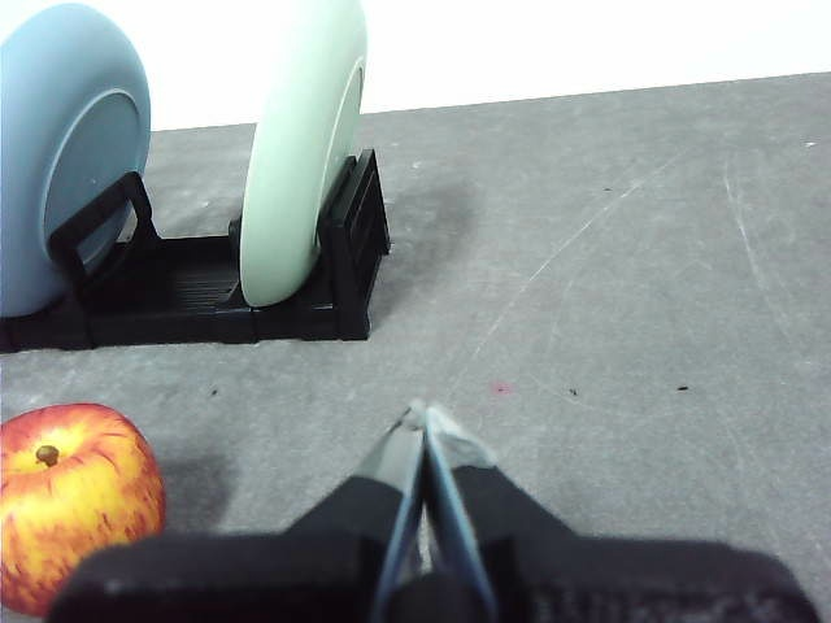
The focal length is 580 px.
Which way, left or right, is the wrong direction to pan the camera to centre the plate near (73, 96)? Right.
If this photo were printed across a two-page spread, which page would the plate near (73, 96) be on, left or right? Left.
